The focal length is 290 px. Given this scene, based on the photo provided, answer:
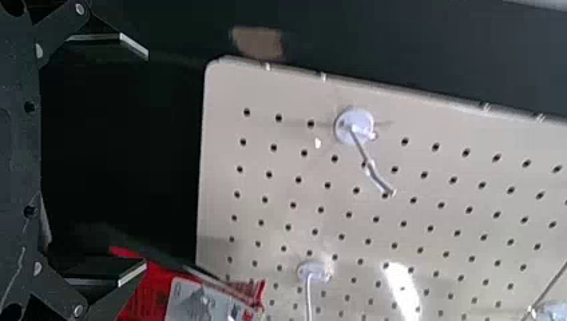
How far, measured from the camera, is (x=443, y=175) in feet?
0.909

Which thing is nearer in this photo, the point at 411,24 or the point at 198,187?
the point at 411,24

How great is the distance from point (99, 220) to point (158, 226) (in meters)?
0.074

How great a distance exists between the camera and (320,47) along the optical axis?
26.1cm

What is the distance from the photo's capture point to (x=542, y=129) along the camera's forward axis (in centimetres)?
25.4

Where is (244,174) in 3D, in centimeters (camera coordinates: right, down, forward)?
(-4.0, 1.5, 29.0)

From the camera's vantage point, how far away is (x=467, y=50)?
0.826 feet

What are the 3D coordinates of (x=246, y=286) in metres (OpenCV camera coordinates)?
(-0.035, 0.119, 0.269)

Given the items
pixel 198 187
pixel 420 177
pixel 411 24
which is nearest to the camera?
pixel 411 24

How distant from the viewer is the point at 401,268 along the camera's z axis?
327mm

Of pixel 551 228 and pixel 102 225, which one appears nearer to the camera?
pixel 551 228

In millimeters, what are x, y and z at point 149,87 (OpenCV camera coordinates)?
(-134, -72, 287)

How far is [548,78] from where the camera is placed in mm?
255

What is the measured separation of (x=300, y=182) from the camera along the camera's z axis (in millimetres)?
289

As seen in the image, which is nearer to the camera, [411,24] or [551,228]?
[411,24]

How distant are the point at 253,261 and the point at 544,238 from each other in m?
0.311

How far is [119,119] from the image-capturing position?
302mm

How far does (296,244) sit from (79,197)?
0.862ft

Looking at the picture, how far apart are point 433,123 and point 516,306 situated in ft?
0.862

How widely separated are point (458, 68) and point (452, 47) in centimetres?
2.0

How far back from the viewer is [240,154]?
0.923 feet

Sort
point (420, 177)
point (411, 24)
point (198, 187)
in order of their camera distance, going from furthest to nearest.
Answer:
point (198, 187) → point (420, 177) → point (411, 24)

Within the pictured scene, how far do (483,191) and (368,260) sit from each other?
13.7 cm
